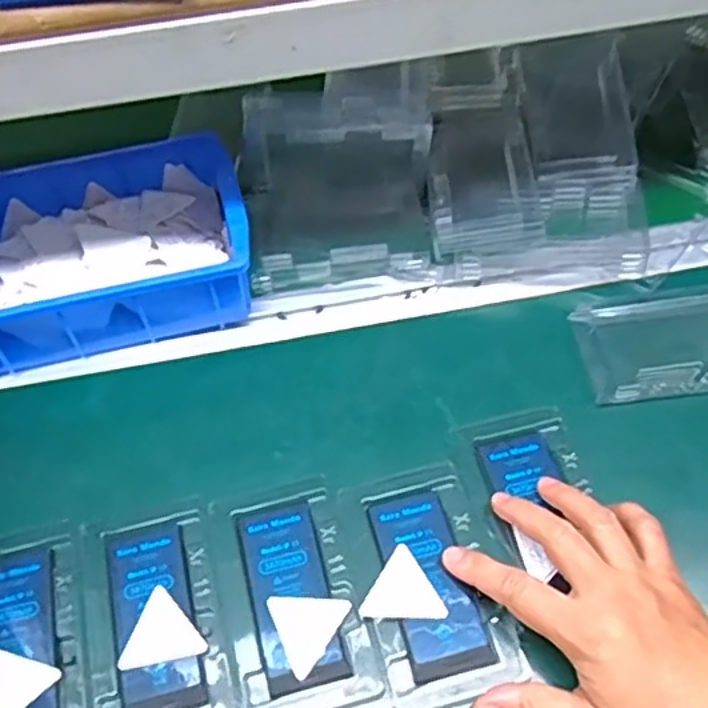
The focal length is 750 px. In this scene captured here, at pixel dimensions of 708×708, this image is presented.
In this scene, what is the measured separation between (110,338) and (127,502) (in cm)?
11.7

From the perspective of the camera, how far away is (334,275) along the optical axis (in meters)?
0.53

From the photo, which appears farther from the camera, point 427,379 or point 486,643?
point 427,379

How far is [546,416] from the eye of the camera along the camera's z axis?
47.3cm

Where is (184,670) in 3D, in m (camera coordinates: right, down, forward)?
(-0.090, 0.168, 0.394)

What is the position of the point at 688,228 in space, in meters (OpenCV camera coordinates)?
(0.244, -0.091, 0.556)

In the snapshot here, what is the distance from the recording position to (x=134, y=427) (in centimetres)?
47.1

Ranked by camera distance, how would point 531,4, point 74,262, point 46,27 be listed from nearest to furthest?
point 46,27 < point 531,4 < point 74,262

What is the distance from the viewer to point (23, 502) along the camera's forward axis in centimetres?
44.5

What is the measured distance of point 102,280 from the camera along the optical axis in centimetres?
51.1

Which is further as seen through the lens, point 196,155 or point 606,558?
point 196,155

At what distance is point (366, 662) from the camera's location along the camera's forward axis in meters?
0.40

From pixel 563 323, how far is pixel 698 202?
16.1 cm

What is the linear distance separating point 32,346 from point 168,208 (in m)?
0.14

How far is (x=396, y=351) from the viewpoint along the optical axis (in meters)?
0.51

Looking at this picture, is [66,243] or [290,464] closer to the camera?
[290,464]

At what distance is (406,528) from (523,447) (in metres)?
0.09

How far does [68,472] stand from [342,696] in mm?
209

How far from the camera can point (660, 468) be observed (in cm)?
46.2

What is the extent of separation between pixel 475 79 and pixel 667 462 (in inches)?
12.39

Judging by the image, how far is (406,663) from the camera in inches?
15.56

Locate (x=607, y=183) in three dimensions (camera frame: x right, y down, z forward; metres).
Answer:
(0.182, -0.123, 0.548)

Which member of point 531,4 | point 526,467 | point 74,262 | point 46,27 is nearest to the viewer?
point 46,27
